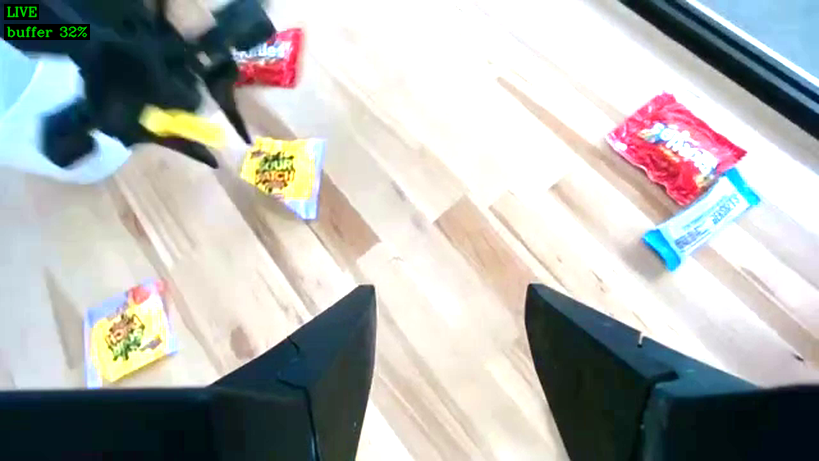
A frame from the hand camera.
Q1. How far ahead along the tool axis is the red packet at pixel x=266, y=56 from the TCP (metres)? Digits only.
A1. 0.369

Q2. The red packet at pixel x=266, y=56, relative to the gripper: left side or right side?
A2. left

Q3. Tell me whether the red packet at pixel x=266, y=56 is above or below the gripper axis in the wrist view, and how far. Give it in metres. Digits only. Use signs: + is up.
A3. +0.074

